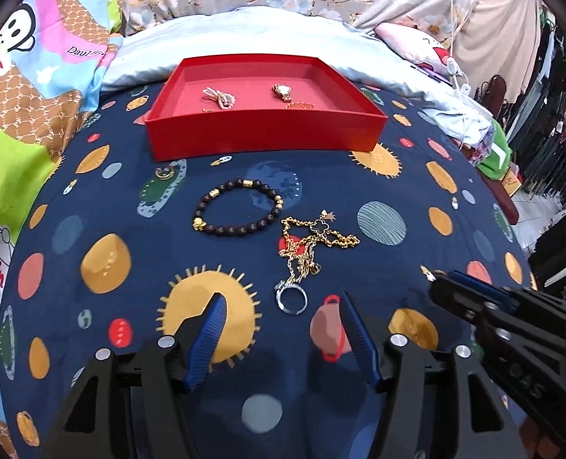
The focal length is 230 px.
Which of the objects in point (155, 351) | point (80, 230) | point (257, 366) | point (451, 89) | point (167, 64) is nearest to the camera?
point (155, 351)

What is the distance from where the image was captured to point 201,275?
0.15 meters

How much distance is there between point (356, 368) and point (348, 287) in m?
0.06

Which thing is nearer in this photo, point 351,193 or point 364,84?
point 351,193

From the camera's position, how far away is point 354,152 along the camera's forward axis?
24.9cm

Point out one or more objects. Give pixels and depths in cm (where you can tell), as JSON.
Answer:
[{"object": "small watch", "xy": [283, 90], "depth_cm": 29.8}, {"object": "dark bead bracelet", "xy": [240, 231]}, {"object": "silver ring", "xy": [292, 304]}, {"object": "tangled gold chain necklace", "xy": [312, 240]}, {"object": "pale blue pillow", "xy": [244, 30]}, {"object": "red tray", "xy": [262, 136], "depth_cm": 21.1}]

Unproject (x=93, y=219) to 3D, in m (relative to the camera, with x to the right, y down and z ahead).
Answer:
(-0.172, -0.010, 0.160)

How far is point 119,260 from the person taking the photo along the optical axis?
145 millimetres

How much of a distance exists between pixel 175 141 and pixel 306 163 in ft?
0.42

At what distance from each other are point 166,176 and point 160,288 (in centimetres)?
10.9

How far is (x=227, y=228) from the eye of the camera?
0.17m

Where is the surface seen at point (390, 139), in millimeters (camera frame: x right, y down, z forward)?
(150, -126, 284)

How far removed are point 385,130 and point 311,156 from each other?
0.16 metres

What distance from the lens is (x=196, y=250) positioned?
0.16 metres

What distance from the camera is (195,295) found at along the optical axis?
142 mm

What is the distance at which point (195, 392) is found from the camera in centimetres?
10.7

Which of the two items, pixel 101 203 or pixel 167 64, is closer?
pixel 101 203

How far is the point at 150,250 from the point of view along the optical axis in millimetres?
154
